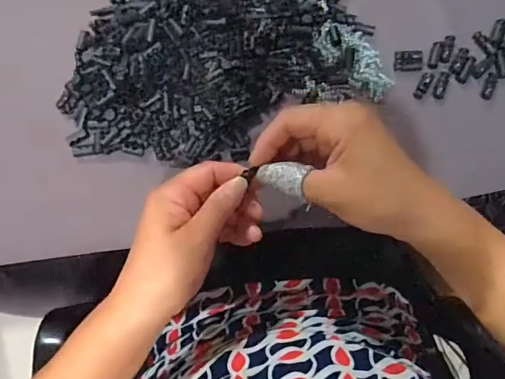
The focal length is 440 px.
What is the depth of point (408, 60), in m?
0.40
